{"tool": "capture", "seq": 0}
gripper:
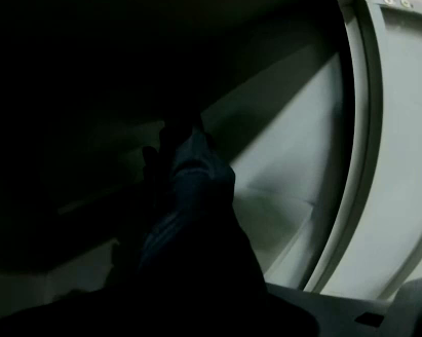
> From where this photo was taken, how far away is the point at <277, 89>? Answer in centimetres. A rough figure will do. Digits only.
18
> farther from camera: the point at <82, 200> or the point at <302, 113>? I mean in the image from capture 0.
point at <82, 200>
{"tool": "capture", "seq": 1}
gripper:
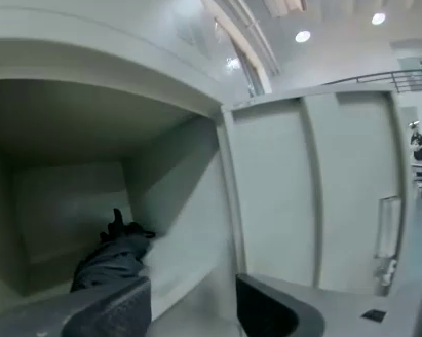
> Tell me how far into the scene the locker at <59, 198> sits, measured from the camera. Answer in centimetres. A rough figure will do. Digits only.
28
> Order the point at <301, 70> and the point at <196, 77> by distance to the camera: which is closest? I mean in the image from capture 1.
point at <196, 77>
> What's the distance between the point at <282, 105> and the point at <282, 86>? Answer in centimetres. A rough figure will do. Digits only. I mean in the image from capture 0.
2
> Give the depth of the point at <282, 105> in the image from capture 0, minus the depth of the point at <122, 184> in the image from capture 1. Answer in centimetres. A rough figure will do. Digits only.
-26
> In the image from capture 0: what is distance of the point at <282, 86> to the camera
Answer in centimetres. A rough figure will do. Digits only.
17
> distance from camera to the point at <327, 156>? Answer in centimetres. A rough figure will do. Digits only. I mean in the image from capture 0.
15
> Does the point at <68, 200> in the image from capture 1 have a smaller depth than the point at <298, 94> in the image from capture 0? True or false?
False
